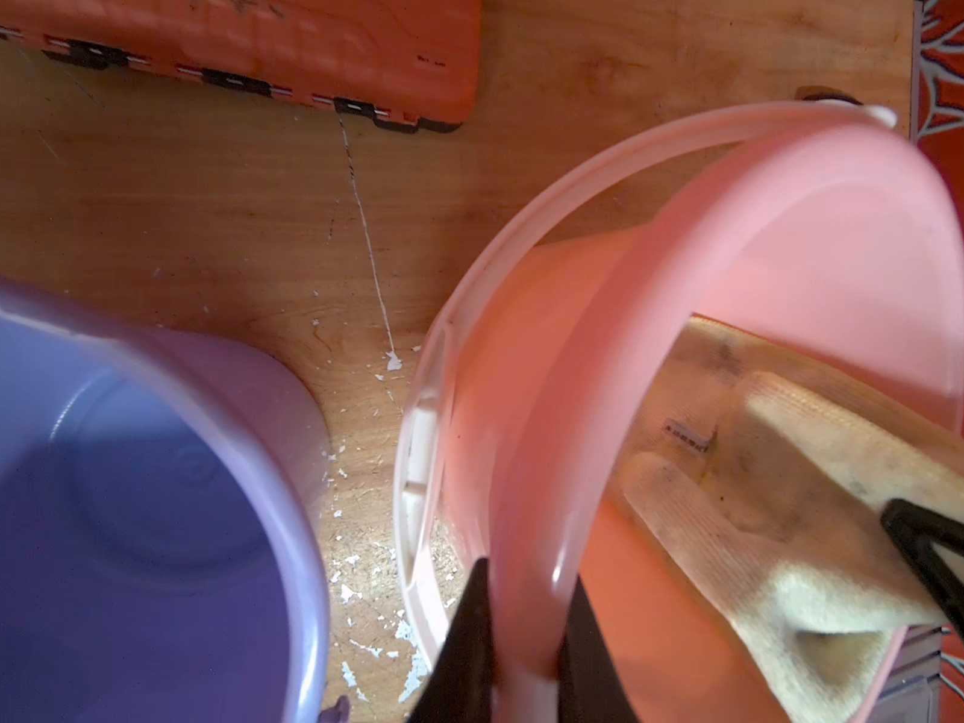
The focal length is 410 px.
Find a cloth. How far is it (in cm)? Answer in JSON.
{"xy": [816, 500], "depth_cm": 19.9}
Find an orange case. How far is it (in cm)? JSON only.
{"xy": [250, 44], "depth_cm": 21.2}
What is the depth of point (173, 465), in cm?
26.1
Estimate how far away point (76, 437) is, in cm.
24.3
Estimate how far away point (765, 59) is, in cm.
38.0
